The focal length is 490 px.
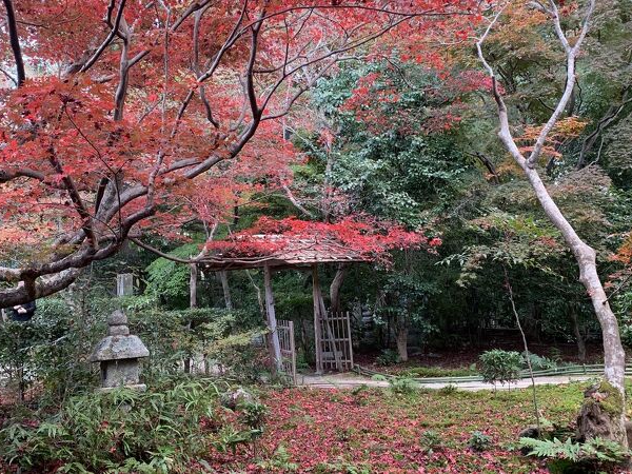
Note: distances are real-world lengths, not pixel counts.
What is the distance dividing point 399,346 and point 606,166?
646 centimetres

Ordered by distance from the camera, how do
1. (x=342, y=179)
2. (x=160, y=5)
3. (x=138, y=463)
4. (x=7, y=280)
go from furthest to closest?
(x=342, y=179), (x=160, y=5), (x=7, y=280), (x=138, y=463)

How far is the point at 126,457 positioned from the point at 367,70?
901 cm

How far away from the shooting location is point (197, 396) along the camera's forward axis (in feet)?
14.1

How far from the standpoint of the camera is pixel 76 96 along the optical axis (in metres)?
3.43

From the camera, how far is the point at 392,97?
8980mm

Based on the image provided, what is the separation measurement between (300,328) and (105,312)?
21.2ft

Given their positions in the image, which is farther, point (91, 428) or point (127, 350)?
point (127, 350)

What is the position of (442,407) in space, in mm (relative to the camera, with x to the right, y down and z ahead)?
(1645, 2204, 6347)

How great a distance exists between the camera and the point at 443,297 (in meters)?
12.8

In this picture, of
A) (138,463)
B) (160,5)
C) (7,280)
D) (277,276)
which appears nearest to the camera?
(138,463)

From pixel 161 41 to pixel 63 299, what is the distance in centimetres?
334

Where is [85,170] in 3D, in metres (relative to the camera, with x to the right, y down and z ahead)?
(-1.83, -0.53, 3.88)

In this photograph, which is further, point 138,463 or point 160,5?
point 160,5

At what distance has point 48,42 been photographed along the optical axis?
5.30 m

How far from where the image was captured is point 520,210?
1022cm

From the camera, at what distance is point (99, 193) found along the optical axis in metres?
4.49

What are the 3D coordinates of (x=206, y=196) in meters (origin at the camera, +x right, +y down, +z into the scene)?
(-1.64, -0.61, 7.35)

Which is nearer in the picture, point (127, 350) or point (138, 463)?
point (138, 463)

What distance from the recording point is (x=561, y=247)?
9.20 metres

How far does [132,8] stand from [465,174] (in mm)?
7729

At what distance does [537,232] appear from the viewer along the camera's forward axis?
5.11 m

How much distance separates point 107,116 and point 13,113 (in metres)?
0.82
